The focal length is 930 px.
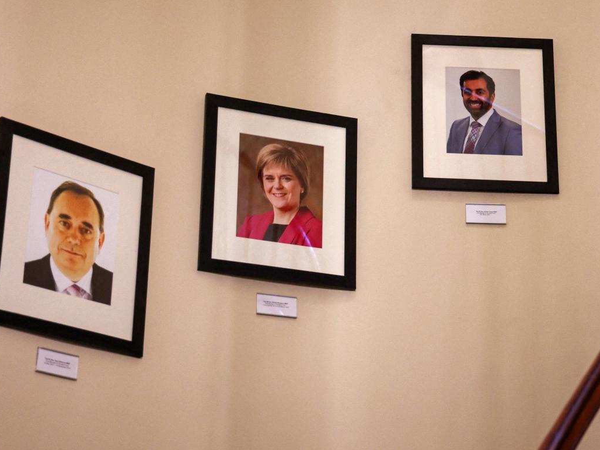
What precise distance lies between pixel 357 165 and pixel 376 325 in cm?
89

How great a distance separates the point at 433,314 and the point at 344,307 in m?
0.47

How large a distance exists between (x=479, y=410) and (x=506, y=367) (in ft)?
0.87

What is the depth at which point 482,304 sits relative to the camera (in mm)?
4867

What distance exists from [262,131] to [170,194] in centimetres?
63

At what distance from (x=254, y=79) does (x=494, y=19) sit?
147 cm

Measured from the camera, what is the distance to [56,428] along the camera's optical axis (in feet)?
13.1

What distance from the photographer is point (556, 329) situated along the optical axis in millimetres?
4828

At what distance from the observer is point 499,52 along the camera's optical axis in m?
5.29

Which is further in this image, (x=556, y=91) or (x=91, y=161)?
(x=556, y=91)

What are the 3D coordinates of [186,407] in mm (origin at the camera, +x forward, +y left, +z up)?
(4426, 541, -871)

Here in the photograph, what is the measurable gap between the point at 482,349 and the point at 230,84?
194cm

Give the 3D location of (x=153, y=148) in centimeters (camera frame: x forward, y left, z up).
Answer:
(470, 74, 39)

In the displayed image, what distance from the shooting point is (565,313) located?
15.9ft

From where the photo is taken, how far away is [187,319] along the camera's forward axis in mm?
4548

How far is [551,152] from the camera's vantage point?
16.7 ft

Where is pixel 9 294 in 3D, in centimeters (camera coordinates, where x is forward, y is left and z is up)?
(398, 124, -30)

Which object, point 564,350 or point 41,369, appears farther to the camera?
point 564,350

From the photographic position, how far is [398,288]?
486 cm

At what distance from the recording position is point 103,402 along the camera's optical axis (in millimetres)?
4191
